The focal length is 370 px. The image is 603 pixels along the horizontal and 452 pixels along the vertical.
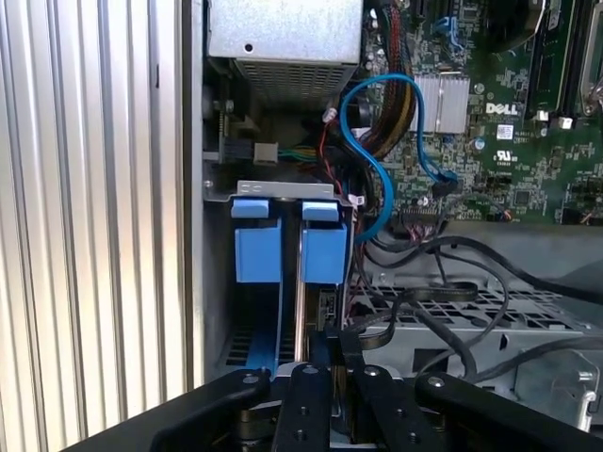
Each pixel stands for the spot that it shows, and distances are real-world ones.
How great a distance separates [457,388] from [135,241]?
0.990ft

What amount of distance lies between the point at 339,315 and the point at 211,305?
0.228 ft

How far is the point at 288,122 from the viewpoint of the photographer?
293 mm

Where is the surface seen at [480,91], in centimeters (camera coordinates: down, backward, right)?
(-11.0, -29.2, 14.1)

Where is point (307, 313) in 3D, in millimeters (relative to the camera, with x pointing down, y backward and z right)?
(41, -187, 3)

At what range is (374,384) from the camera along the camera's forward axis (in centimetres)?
10.4

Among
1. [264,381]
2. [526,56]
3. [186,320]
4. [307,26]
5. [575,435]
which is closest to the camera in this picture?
[575,435]

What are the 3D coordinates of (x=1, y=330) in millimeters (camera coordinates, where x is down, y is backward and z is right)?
(93, -344, -281)

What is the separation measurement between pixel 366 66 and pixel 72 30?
23.8cm

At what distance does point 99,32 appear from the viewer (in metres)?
0.30

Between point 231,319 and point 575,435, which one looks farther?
point 231,319

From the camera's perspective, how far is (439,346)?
247 mm

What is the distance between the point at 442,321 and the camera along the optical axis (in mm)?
254

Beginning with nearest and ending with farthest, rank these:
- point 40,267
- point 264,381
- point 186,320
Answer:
point 264,381 → point 186,320 → point 40,267

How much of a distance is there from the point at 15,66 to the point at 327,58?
292mm

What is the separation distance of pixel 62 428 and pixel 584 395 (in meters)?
0.43

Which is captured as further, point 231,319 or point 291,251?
point 231,319

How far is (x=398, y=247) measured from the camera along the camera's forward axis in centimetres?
31.1

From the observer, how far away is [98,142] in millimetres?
313

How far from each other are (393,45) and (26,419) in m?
0.46

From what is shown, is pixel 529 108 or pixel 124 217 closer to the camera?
pixel 529 108

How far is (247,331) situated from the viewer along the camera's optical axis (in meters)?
0.27

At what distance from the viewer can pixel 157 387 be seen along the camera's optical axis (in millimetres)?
359
